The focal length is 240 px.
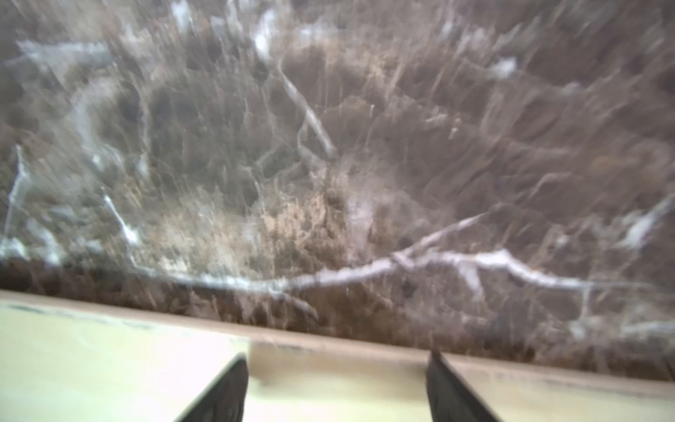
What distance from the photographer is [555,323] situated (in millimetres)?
112

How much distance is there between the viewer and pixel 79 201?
122 millimetres

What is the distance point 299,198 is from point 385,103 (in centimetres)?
6.1

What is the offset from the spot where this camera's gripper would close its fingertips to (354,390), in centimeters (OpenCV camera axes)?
(0.9, 2.8, 1.7)

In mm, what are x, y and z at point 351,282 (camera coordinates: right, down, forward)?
(8, 33, 116)

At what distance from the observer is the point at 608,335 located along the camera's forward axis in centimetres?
11.1

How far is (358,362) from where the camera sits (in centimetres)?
11.3

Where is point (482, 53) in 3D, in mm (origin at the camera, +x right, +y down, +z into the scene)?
(71, -71, 114)

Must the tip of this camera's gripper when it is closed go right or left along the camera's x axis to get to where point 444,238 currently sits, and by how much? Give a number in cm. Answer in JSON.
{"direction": "right", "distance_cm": 5.3}

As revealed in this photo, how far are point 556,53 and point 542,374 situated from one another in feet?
0.466

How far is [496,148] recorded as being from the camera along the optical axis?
114 mm

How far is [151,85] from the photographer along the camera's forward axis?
0.397 feet

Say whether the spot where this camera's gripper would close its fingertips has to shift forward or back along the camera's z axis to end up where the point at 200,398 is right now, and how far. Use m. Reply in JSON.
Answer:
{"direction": "back", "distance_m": 0.026}

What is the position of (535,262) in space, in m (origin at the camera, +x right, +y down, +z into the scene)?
(0.096, 0.023, 0.113)

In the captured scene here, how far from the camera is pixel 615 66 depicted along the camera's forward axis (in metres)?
0.112

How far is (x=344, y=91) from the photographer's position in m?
0.117

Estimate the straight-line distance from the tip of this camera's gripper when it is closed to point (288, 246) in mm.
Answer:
47

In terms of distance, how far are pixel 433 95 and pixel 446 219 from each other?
57mm

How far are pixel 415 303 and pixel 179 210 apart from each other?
0.126 m

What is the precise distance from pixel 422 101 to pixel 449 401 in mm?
113

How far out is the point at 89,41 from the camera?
12.3cm

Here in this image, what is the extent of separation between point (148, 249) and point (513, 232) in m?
0.182
